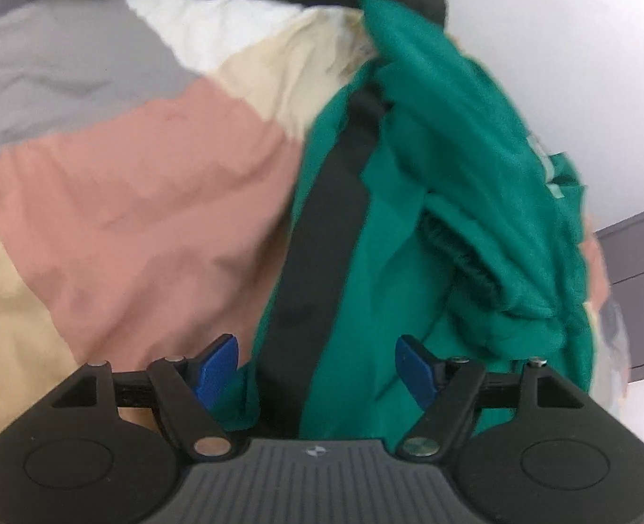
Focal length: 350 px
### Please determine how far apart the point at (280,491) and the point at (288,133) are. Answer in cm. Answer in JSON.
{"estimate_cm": 22.2}

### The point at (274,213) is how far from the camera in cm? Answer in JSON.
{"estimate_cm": 21.0}

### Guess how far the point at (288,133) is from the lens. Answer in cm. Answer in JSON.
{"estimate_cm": 23.2}

